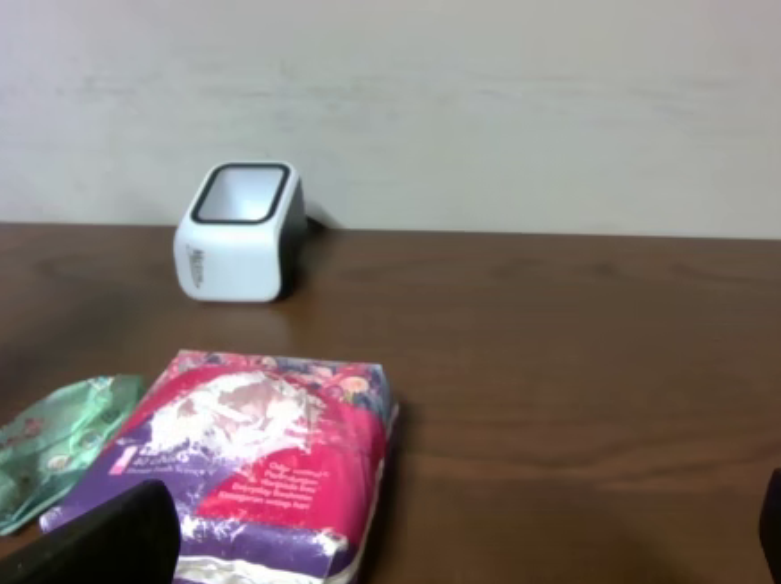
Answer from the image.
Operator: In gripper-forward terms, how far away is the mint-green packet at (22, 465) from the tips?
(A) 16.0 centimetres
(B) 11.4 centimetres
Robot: A
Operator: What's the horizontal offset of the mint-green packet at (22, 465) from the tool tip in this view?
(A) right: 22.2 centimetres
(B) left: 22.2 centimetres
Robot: B
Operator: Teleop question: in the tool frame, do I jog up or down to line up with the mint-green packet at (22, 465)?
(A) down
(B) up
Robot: A
